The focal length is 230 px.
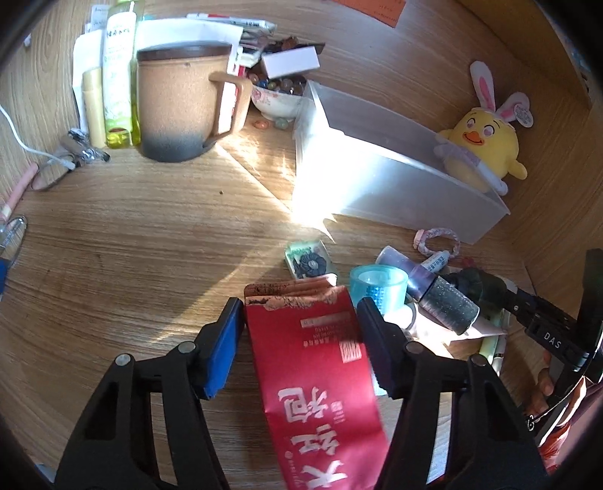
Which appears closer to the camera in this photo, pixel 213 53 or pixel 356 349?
pixel 356 349

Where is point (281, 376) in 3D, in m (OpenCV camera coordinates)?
(-0.009, 0.060, 0.093)

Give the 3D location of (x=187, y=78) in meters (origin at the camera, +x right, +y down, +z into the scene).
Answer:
(-0.088, -0.129, 0.129)

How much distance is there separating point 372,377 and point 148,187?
8.53 inches

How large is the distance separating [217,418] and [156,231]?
0.425ft

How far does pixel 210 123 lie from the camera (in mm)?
180

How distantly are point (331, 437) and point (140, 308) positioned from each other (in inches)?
4.95

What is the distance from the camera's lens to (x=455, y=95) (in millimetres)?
324

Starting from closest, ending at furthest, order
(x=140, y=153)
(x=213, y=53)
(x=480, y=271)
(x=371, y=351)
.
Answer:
(x=371, y=351) → (x=213, y=53) → (x=480, y=271) → (x=140, y=153)

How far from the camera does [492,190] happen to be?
0.224 m

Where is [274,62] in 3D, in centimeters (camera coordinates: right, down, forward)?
(-3.4, -23.4, 22.9)

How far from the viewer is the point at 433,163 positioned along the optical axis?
32.3cm

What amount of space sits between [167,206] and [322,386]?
0.543 feet

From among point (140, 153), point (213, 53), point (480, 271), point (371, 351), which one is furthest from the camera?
point (140, 153)

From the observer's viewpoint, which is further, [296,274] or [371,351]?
[296,274]

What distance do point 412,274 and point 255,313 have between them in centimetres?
11.1

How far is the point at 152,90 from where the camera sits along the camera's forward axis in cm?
12.6

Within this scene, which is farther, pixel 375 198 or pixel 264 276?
pixel 375 198

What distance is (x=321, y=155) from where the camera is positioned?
15.0cm

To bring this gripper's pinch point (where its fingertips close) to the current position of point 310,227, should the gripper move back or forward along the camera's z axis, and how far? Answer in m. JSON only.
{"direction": "forward", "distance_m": 0.058}

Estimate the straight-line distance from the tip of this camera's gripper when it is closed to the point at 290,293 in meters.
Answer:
0.012

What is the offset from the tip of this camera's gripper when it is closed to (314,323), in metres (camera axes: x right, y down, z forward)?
(0.007, 0.004, -0.024)

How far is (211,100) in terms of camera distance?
0.523 feet

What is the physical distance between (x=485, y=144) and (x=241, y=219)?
0.417 meters

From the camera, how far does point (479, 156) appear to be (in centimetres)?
29.5

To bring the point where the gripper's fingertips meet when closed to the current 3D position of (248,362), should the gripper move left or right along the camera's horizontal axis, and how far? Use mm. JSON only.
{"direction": "left", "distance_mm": 29}

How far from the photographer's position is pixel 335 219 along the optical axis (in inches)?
7.93
